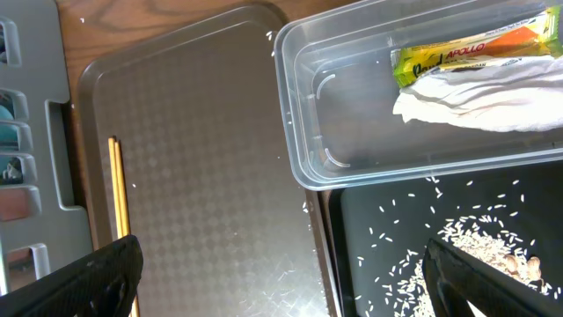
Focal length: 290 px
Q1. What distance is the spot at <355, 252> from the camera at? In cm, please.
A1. 30.1 cm

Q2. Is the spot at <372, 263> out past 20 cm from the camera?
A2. yes

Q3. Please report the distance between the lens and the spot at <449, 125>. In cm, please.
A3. 27.6 cm

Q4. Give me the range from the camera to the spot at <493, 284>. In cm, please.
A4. 6.5 cm

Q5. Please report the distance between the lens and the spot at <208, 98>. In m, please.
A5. 0.350 m

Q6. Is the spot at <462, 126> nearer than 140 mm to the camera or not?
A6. no

